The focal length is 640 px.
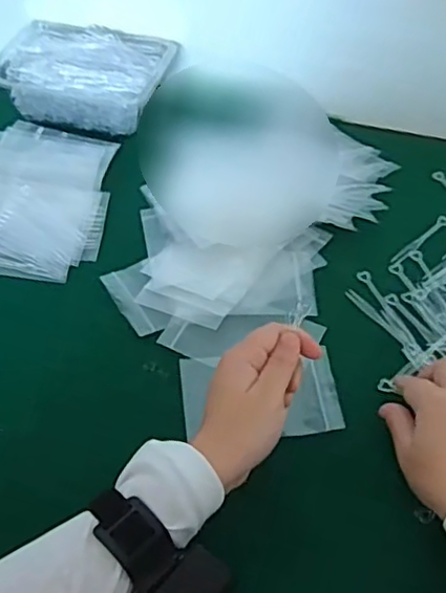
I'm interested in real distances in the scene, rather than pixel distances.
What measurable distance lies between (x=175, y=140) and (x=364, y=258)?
226 mm

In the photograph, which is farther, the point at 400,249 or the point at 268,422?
the point at 400,249

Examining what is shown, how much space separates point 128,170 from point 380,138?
277mm

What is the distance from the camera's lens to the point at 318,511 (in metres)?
0.504

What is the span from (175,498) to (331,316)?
0.243m

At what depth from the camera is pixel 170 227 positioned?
0.617 m

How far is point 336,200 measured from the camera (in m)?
0.644

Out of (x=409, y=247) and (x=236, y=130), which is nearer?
(x=409, y=247)

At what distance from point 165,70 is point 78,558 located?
532 millimetres

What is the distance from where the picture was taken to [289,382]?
1.397 ft

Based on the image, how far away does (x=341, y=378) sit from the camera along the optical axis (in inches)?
20.49

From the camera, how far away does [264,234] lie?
0.616 m

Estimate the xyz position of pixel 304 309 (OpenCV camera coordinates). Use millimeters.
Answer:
(70, 15, 559)

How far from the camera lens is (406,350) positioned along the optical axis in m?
0.535

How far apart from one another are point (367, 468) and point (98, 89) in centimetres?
46.4

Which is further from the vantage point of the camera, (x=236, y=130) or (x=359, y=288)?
(x=236, y=130)

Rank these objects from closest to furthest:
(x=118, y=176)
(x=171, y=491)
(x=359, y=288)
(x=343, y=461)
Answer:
(x=171, y=491) → (x=343, y=461) → (x=359, y=288) → (x=118, y=176)

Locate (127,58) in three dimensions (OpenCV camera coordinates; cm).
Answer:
(-10.0, -23.6, 72.2)

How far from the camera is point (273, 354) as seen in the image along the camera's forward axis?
0.428 m

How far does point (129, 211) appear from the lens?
0.636m

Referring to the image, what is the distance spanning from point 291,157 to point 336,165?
45 mm

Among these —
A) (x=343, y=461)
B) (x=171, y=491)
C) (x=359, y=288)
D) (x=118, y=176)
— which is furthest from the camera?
(x=118, y=176)

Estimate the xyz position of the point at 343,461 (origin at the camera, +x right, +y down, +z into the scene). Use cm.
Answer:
(9.9, 13.6, 50.7)
